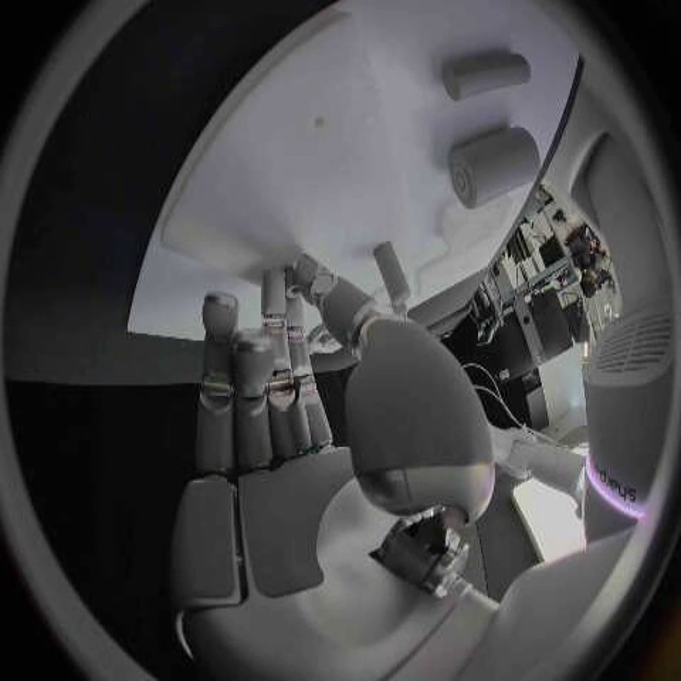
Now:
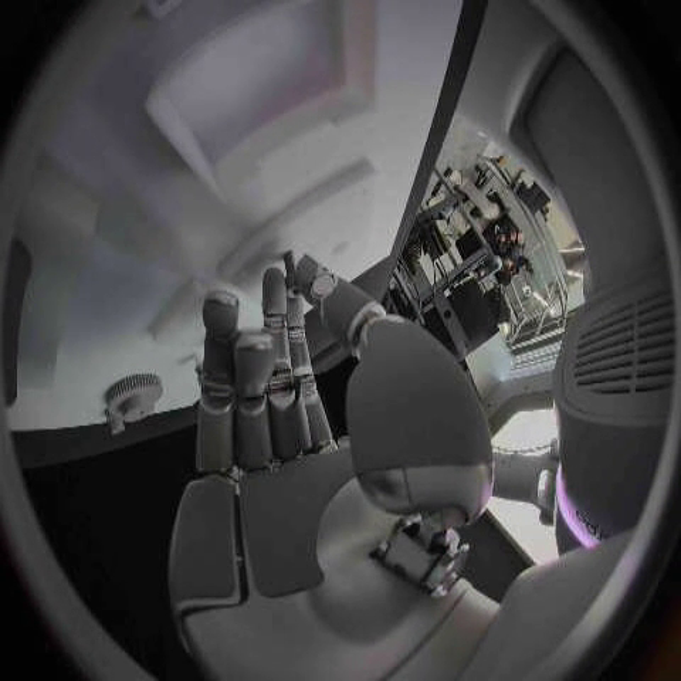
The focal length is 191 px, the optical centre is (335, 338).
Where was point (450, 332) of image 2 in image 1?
[526, 338]
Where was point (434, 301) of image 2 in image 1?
[515, 305]
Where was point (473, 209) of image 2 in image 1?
[556, 212]
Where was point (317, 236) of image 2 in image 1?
[458, 259]
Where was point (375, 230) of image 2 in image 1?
[482, 254]
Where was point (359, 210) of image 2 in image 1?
[479, 247]
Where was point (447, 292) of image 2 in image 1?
[528, 298]
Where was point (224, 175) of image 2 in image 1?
[444, 237]
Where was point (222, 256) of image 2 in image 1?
[423, 264]
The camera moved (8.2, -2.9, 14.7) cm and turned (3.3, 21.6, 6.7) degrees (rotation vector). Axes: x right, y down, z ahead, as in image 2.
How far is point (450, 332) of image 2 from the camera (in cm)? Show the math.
Match in image 1: (526, 338)
Lens distortion: too large to triangulate
Depth ≈ 98.2 cm
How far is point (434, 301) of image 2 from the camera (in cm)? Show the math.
Match in image 1: (515, 305)
Lens distortion: too large to triangulate
Depth ≈ 101.2 cm
